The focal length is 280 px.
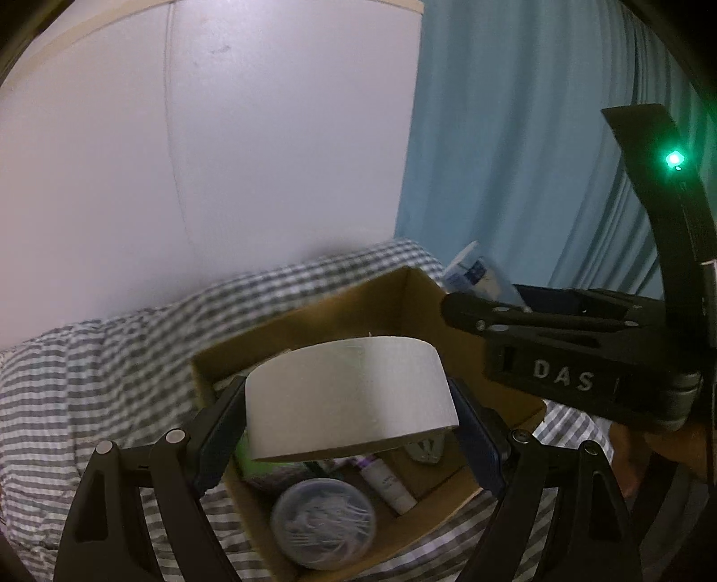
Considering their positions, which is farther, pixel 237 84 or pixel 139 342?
pixel 139 342

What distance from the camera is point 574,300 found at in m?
0.122

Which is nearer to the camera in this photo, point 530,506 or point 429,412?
point 530,506

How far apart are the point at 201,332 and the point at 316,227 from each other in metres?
0.209

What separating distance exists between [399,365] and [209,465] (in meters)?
0.065

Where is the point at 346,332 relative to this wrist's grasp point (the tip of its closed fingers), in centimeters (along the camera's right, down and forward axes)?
(-0.2, -0.9, 12.4)

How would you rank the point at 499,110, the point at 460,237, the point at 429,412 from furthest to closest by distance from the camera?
the point at 460,237, the point at 499,110, the point at 429,412

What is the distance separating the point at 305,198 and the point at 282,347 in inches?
8.38

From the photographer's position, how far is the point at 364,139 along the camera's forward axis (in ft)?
1.037

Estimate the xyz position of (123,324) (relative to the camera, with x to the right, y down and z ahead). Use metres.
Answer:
(-0.303, 0.027, 0.281)

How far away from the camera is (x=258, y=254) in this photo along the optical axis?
0.363 m

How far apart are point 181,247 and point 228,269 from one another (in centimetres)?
7.6

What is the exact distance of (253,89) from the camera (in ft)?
0.720

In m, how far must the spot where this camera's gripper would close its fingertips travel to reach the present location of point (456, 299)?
0.068

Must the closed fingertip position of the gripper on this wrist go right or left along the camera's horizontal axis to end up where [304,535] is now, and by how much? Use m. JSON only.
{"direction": "left", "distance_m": 0.025}

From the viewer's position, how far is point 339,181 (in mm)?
344

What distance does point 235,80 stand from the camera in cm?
20.3

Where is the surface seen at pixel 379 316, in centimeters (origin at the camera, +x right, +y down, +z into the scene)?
(3.0, 1.2, 27.0)

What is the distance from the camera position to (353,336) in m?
0.265

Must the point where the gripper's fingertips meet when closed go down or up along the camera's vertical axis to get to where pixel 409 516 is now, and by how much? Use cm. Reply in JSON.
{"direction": "down", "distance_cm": 13.1}

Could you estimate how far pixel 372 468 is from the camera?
200mm

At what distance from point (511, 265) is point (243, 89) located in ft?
2.734

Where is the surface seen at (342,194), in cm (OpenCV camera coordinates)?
(-0.8, -15.2, 35.9)

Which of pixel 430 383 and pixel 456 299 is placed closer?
pixel 430 383

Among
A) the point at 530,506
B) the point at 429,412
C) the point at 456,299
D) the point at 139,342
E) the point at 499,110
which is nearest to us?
the point at 530,506

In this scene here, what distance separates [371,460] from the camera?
0.673 feet

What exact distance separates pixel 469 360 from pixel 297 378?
0.613 feet
